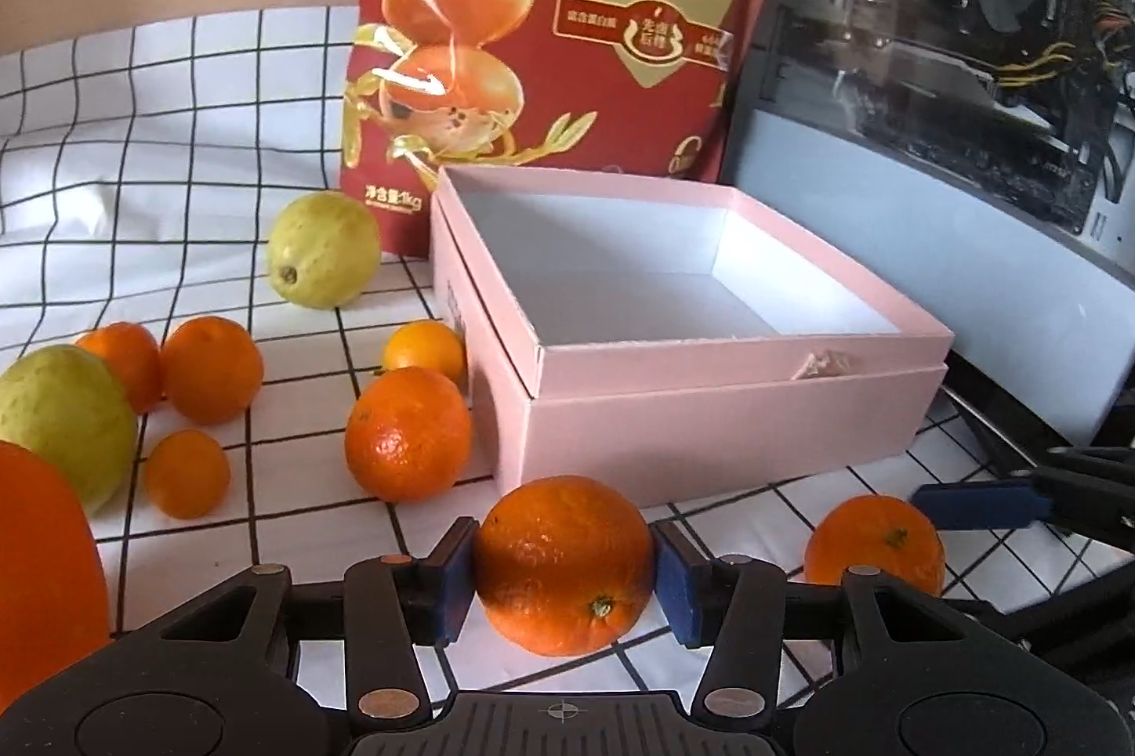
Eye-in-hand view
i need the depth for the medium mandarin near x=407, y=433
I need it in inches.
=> 6.9
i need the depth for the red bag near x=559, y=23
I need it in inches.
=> 11.3
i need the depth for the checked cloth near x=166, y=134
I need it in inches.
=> 11.9
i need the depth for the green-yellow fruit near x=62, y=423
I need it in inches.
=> 5.0
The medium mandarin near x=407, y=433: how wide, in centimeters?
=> 4.1
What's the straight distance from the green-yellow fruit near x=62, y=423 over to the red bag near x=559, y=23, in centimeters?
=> 30.8
